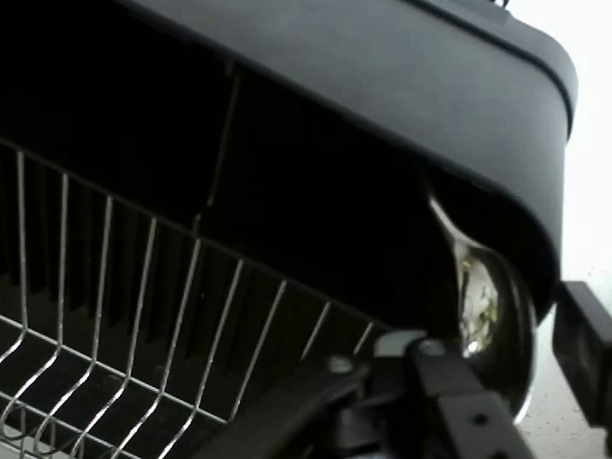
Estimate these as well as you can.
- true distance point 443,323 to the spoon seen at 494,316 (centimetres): 2.3
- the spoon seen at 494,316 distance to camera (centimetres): 15.4
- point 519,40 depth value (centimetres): 23.2
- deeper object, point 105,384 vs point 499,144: point 105,384
